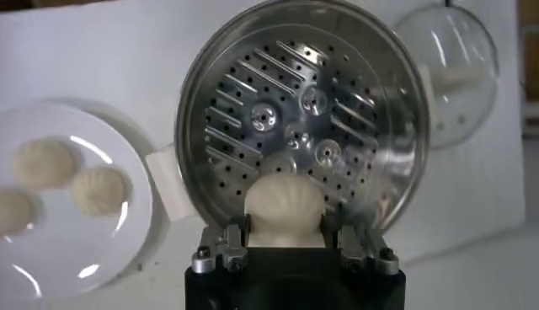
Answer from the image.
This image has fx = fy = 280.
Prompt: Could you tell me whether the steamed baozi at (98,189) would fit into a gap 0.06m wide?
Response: No

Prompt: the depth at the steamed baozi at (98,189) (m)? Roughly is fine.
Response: 0.46m

